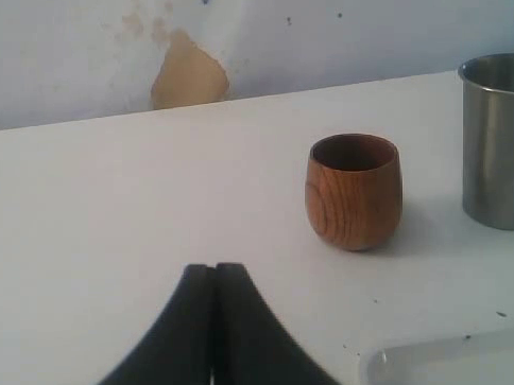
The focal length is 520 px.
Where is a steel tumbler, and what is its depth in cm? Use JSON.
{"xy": [507, 140], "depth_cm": 37.5}
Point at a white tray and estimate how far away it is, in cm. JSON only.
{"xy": [462, 384], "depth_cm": 30.0}
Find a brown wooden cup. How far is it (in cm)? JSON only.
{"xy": [355, 191], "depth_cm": 37.9}
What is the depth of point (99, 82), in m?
0.746
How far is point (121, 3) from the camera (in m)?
0.698
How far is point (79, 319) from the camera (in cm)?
38.5
